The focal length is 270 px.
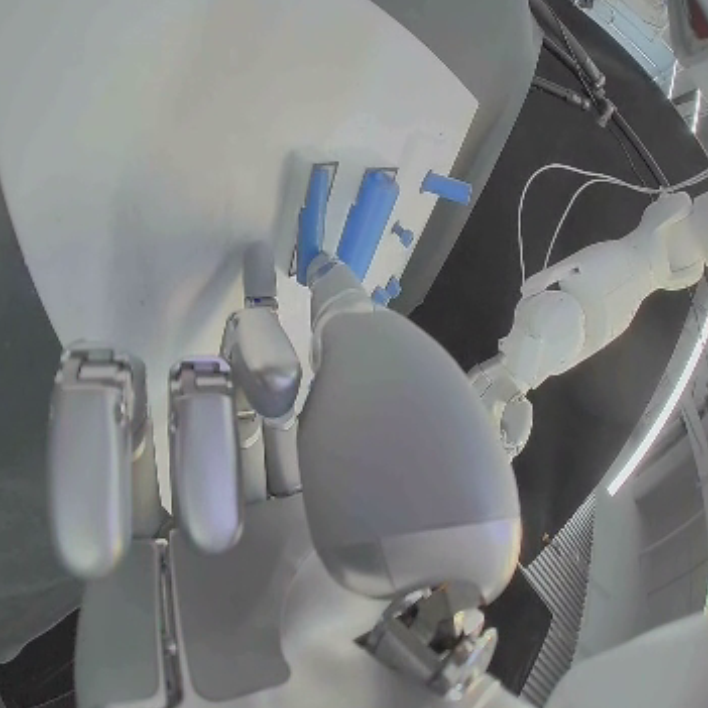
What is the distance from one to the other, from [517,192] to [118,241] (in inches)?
29.04

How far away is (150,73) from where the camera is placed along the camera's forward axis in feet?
0.148

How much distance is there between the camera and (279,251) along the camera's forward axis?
143mm

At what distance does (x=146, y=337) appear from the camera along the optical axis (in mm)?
99

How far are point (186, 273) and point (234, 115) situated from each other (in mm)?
57

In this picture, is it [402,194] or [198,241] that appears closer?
[198,241]

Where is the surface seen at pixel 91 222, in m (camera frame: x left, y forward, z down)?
(0.081, 0.055, -0.033)

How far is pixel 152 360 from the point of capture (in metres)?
0.109

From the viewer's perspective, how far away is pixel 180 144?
66 mm

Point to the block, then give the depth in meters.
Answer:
(368, 218), 0.146 meters

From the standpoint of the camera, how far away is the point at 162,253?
0.085 m

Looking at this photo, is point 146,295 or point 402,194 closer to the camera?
point 146,295

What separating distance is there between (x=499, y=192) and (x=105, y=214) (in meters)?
0.732

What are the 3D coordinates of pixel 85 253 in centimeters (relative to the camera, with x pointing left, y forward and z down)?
(8.7, 5.7, -2.6)

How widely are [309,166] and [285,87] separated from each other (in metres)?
0.038

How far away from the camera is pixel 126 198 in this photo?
2.40 inches

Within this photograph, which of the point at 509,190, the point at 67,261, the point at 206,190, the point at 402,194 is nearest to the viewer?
the point at 67,261

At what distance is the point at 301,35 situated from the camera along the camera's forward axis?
74 mm
